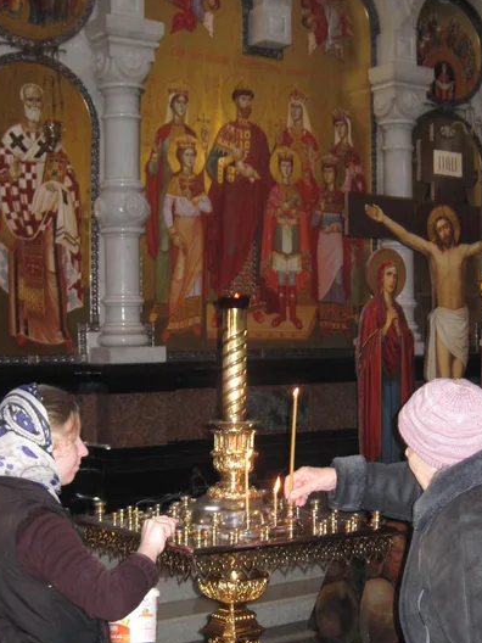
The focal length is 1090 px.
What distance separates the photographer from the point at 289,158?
26.6 ft

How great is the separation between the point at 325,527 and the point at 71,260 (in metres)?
4.68

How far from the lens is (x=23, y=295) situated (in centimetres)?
701

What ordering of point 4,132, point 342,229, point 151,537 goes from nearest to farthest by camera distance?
point 151,537, point 4,132, point 342,229

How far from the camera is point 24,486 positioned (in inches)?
93.6

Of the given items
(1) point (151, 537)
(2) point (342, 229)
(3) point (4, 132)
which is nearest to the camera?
(1) point (151, 537)

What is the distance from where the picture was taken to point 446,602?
2012mm

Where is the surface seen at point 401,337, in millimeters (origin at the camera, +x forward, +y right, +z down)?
(7417, 1092, 112)

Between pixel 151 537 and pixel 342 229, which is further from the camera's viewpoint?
pixel 342 229

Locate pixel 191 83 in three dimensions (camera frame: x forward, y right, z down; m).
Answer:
(7.74, -0.34, -1.67)

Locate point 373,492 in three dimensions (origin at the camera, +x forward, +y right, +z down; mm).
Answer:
(2811, 342, 444)

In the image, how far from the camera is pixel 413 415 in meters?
2.19

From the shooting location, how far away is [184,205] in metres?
7.60

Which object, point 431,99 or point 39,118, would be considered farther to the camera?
point 431,99

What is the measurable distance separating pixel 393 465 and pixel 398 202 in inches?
191

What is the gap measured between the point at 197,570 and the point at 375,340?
15.4 feet

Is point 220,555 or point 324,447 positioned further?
point 324,447

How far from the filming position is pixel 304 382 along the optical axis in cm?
800

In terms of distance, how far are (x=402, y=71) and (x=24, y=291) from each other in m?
3.41

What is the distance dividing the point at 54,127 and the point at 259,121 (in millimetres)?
1593

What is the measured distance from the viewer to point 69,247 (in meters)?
7.22

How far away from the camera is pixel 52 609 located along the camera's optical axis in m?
2.36

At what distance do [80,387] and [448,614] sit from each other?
5056 millimetres
